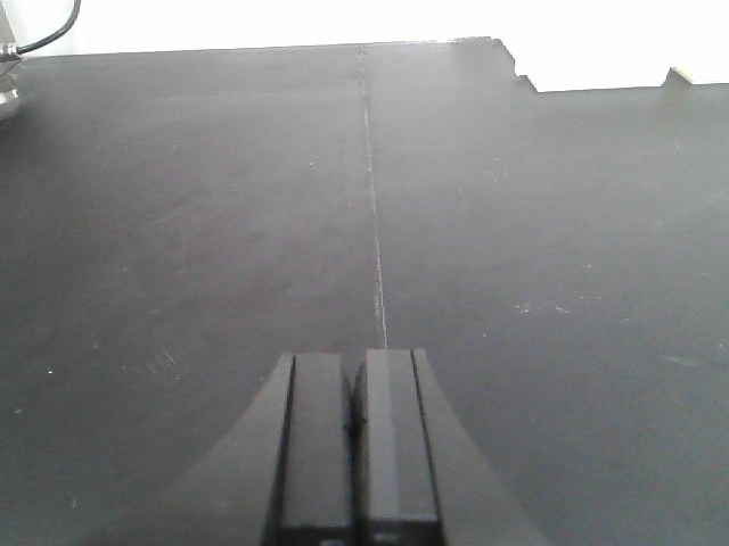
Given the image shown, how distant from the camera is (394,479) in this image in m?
0.08

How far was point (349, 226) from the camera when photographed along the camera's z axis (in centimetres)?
40.0

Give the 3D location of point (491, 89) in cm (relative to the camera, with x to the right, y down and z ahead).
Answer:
(14.8, -16.9, 59.7)

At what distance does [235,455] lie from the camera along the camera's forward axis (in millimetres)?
81

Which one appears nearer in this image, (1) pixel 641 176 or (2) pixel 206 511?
(2) pixel 206 511

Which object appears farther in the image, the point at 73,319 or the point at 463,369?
the point at 73,319

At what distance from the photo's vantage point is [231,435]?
0.09 metres

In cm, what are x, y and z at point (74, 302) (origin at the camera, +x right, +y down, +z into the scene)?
(-17.0, 3.3, 34.6)

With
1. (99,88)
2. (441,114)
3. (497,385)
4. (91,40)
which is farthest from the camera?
(91,40)

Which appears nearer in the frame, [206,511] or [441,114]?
[206,511]

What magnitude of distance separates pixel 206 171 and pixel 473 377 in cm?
29.7

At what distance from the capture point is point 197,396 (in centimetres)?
28.3

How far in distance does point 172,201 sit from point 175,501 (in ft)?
1.29

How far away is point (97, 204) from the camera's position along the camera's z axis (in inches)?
17.34

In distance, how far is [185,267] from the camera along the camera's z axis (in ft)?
1.21

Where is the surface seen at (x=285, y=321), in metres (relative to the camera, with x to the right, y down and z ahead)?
(-0.038, 0.043, 0.324)

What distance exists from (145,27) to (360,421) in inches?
30.31

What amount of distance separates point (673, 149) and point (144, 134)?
1.559 feet

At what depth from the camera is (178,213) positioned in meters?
0.42

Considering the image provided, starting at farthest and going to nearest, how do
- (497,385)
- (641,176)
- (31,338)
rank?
(641,176) > (31,338) > (497,385)

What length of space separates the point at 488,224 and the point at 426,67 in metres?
0.33

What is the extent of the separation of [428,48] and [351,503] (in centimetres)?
71.3

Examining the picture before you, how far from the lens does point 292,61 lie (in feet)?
2.29
